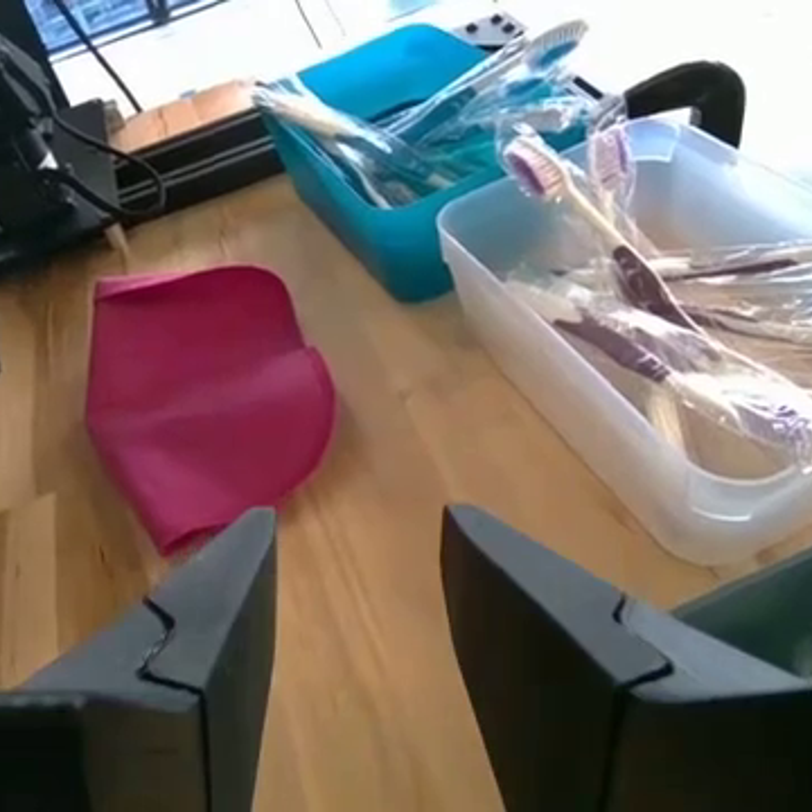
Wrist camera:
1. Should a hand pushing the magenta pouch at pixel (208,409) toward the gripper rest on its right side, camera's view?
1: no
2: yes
1
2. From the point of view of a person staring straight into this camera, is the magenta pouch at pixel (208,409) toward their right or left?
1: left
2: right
2
